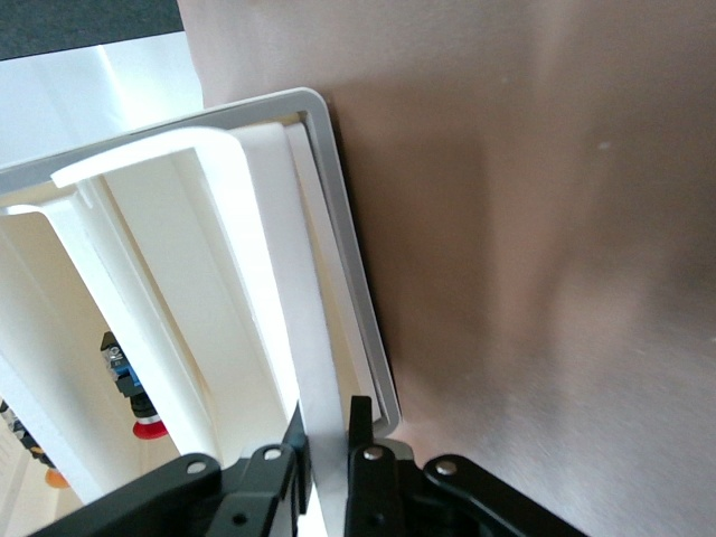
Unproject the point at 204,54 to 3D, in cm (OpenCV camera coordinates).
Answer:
(-19.9, -27.7, 54.4)

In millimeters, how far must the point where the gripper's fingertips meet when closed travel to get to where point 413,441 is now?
227

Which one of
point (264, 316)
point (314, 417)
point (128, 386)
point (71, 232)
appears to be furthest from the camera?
point (128, 386)

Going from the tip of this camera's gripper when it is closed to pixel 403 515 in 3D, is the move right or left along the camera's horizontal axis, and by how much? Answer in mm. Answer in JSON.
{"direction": "right", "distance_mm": 19}

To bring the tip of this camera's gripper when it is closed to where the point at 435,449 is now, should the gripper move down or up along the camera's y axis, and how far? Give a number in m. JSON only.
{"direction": "down", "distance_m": 0.070}

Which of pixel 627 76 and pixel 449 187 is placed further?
pixel 449 187

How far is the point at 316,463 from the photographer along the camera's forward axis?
13.6 cm

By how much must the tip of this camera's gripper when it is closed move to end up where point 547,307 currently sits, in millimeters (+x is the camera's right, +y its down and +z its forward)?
(81, -49, 0)

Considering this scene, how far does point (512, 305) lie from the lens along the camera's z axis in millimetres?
183

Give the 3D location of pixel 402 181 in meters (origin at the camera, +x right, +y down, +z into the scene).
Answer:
(0.021, -0.048, 0.227)

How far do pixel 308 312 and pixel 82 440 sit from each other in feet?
0.77

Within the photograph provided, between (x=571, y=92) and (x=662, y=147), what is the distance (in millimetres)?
30

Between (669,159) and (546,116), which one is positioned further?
(546,116)

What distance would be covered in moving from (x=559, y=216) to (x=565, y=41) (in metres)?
0.05

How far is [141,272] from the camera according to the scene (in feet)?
0.95

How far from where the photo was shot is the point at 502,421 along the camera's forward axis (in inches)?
8.82

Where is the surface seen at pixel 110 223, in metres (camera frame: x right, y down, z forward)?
(-0.154, -0.031, 0.264)

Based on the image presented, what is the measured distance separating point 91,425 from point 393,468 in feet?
0.86

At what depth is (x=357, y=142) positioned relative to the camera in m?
0.26

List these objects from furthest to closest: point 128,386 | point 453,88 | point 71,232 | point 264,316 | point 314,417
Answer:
point 128,386
point 71,232
point 264,316
point 453,88
point 314,417

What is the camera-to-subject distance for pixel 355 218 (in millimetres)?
302

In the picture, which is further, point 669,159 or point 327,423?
point 327,423

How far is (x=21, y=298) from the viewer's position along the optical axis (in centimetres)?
27.5

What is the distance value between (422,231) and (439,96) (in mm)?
72

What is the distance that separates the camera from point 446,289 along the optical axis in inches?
8.93

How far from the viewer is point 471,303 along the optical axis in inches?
8.30

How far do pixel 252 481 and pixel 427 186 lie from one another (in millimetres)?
151
